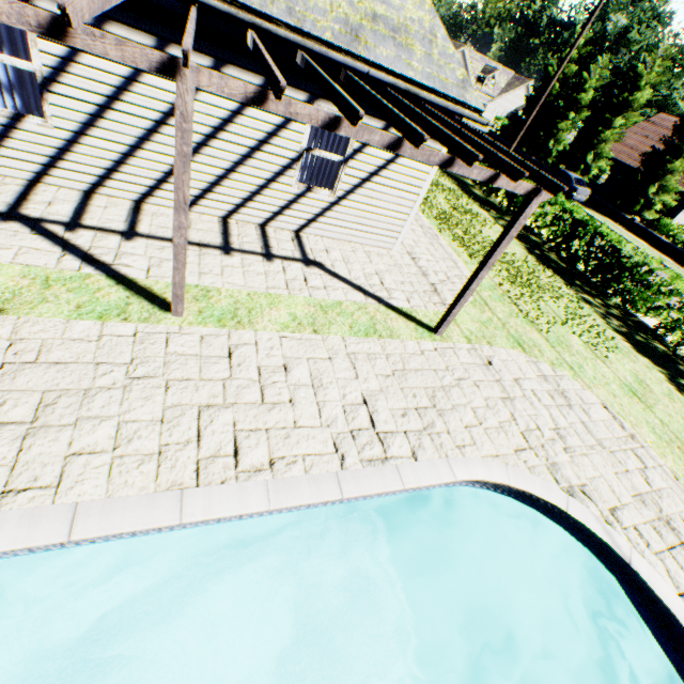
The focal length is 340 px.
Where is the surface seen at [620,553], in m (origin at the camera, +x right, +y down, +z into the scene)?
(3.77, 2.86, 4.64)

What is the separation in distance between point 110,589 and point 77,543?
1.94 meters

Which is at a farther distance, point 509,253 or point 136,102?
point 509,253

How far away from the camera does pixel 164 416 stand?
3.88 meters

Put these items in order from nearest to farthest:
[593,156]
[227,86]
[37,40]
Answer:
1. [227,86]
2. [37,40]
3. [593,156]

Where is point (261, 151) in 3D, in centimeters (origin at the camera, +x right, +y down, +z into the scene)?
(-155, -367, 659)

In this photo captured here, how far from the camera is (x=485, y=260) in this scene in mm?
5859

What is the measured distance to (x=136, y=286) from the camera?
16.8 ft

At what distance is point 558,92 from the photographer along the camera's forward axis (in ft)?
111

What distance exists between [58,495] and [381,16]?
8238 millimetres

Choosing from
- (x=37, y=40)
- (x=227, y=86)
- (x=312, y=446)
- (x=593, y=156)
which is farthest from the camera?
(x=593, y=156)

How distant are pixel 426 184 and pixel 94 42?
21.8 feet

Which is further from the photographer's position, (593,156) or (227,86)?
(593,156)

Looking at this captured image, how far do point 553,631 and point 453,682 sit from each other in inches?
72.4

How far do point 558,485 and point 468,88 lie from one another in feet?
24.2

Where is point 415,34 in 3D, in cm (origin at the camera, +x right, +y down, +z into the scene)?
(134, -561, 624)

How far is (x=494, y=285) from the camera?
9.80 m

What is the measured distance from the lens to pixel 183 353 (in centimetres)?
456

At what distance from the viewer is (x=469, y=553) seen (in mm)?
6383

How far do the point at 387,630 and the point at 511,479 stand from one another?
332cm

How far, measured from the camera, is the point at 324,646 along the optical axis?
516 centimetres

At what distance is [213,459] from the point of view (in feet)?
12.2
